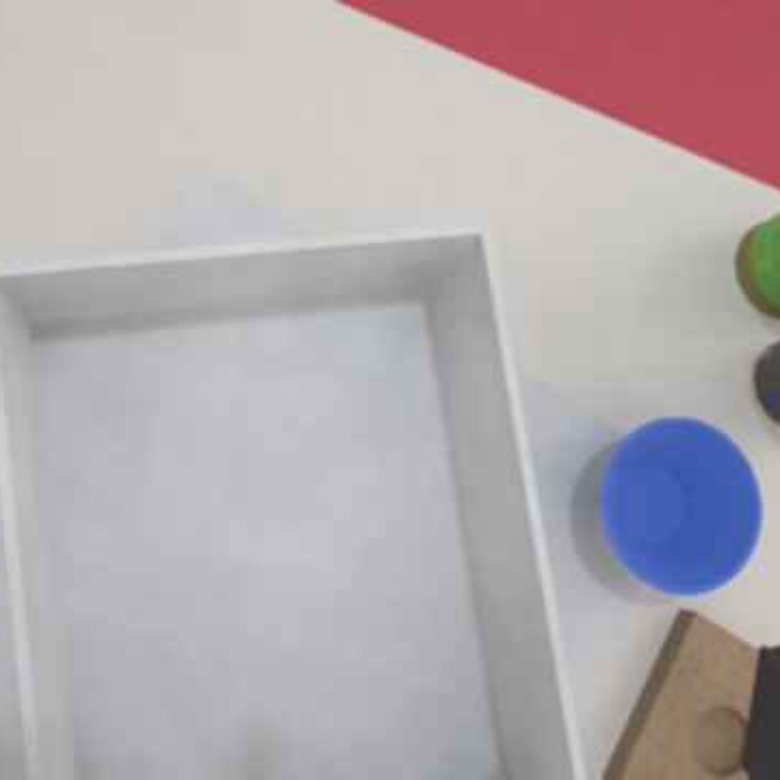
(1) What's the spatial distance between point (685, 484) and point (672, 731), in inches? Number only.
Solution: 5.0
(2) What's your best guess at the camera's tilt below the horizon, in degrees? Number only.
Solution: 74
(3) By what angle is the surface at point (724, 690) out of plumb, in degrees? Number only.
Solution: 90
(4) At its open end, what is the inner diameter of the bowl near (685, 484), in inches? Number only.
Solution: 3.3
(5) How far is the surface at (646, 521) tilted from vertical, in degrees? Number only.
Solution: 90
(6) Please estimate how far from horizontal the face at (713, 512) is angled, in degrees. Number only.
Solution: 56
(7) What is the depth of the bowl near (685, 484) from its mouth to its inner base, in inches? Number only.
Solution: 1.3
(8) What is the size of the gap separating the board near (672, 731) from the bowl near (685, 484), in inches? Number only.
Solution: 0.9
